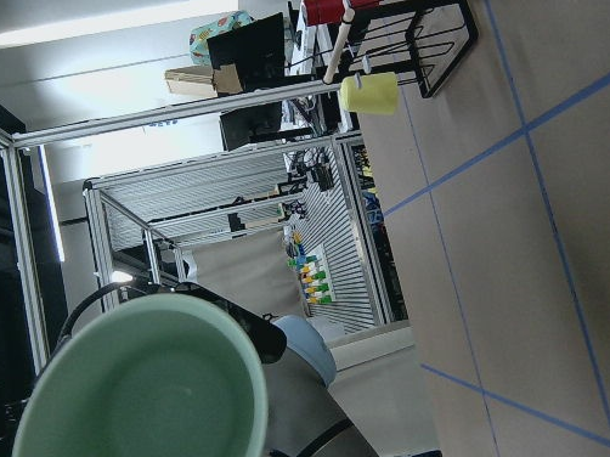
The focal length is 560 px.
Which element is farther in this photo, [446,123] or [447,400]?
[447,400]

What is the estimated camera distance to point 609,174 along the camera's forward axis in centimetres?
58.5

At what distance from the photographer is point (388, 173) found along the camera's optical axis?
137.3cm

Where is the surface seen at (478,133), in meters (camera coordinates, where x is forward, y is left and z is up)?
(0.850, -0.263, 0.145)

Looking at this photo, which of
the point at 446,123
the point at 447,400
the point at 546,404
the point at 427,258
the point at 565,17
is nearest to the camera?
the point at 565,17

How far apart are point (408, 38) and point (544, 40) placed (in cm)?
40.2

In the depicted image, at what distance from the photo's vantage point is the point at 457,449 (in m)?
1.321

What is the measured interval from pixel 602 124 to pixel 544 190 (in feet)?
0.478

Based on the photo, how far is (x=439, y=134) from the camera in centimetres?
100.0

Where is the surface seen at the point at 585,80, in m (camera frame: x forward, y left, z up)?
(0.584, -0.293, 0.155)

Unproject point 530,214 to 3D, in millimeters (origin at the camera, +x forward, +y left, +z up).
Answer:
(759, -303, 19)

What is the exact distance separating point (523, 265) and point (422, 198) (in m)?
0.377

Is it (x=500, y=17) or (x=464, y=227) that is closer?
(x=500, y=17)

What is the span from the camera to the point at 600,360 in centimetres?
68.0

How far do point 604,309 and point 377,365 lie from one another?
1348 millimetres

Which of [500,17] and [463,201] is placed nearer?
[500,17]

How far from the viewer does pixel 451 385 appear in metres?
1.255

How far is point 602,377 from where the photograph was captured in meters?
0.686

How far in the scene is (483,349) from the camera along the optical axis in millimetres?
1034

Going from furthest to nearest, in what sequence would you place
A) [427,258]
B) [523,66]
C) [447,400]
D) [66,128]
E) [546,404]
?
[66,128] > [447,400] > [427,258] > [546,404] > [523,66]

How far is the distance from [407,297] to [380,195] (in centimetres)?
27.3

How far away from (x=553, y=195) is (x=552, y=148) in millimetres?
59

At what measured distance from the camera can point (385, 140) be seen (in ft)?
4.368
